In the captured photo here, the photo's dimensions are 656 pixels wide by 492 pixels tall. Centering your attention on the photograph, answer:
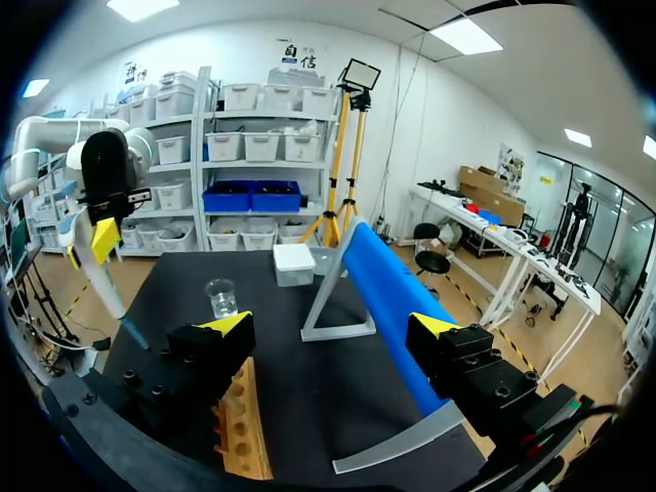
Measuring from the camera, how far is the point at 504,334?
1303 millimetres

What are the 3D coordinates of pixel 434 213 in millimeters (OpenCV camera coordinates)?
(1448, -368, 2839)

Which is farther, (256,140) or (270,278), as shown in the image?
(256,140)

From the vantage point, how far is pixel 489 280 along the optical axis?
6.915 feet

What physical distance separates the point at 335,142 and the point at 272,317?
148.9cm

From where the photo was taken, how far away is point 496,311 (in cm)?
140.9

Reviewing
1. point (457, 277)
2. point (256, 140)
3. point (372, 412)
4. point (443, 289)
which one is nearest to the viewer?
point (372, 412)

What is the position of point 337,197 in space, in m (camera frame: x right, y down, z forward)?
(0.058, -0.481, 2.440)

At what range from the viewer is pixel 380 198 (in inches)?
103.55

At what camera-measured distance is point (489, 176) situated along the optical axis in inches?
102.75

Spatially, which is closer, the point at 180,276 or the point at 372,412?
the point at 372,412

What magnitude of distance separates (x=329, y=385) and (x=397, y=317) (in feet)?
0.79

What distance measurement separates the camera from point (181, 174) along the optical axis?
1.79m

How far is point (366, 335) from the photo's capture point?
44.6cm

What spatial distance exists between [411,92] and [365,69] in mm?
1280

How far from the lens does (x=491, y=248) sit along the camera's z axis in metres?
2.59

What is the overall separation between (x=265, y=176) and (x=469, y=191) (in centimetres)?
282.1

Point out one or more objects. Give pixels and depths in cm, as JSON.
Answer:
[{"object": "white box", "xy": [294, 264], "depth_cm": 56.8}, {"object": "pipette stand", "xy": [384, 297], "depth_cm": 22.0}]
